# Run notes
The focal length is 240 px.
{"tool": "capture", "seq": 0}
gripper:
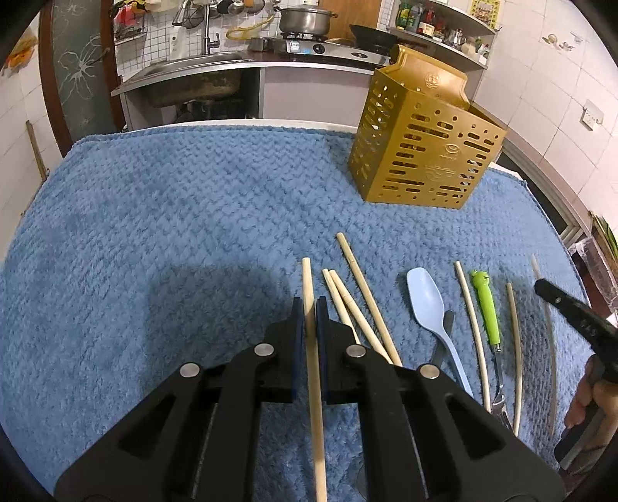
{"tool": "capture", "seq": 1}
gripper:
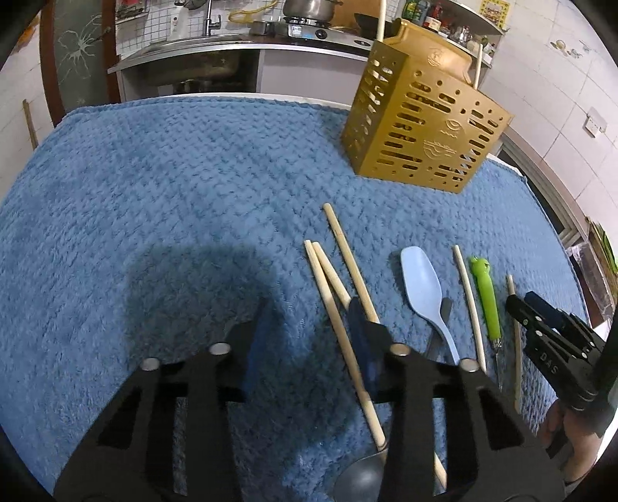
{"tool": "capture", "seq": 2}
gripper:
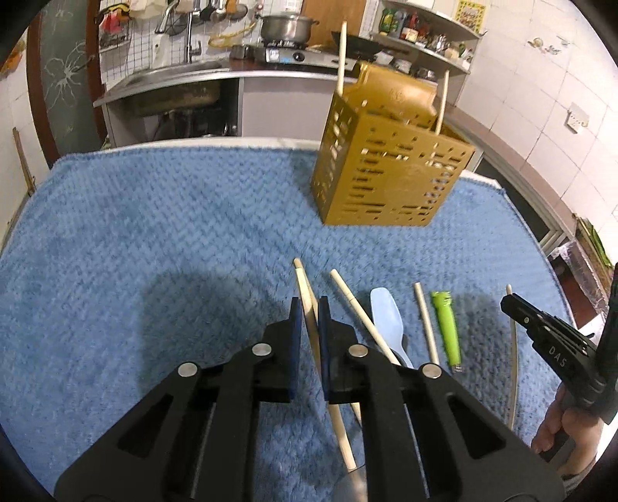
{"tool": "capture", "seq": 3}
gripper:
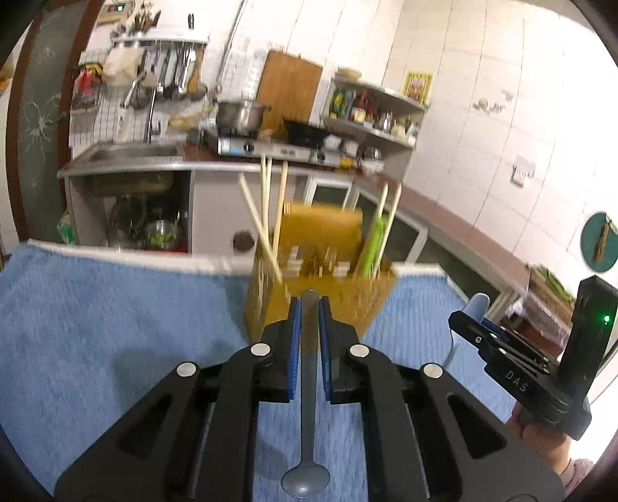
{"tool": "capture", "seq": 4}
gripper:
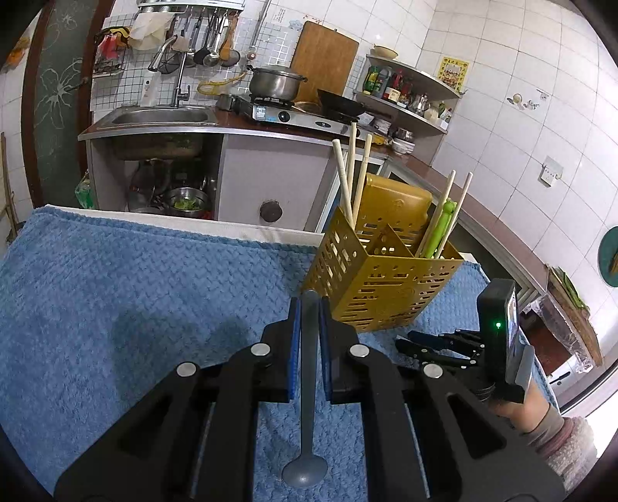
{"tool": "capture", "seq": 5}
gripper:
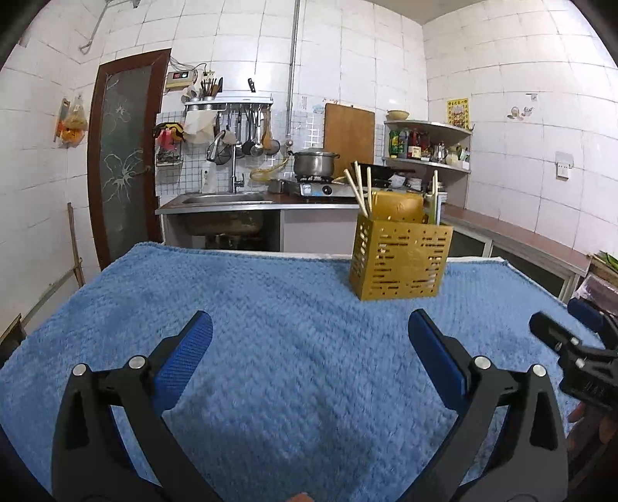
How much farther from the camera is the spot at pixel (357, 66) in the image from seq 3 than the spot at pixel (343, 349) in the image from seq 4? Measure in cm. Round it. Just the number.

143

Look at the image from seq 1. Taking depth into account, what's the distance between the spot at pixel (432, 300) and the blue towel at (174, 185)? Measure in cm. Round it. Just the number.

22

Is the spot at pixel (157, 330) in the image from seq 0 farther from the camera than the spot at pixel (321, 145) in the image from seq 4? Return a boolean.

false

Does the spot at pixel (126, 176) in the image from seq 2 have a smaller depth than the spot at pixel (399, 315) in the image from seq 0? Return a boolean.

false

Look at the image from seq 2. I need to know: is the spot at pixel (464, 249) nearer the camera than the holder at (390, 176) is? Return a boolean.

false

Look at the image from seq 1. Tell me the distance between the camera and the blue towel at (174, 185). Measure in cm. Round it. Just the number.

17

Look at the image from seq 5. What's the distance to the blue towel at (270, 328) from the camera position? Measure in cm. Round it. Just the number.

29

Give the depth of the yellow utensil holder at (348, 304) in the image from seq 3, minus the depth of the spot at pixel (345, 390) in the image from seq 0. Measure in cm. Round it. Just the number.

19

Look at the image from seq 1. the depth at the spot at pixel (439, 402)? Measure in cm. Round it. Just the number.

12

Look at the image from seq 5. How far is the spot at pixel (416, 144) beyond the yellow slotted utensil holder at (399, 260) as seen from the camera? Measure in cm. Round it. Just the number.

129

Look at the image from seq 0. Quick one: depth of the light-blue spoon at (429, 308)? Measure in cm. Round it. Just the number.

17

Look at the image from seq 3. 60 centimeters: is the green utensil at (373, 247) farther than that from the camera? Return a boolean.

false

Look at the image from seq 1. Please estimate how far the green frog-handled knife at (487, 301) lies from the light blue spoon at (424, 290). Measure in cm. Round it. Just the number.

8

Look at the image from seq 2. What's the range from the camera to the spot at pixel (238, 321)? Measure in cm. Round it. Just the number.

18

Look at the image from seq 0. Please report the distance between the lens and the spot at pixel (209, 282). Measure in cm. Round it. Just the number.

17

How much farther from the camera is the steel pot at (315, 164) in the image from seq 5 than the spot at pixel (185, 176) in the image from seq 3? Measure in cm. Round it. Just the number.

40

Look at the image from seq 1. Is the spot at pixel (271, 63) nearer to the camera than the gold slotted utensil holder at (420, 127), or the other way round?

gold slotted utensil holder at (420, 127)

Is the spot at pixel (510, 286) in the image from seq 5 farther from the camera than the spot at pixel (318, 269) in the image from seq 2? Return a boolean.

true

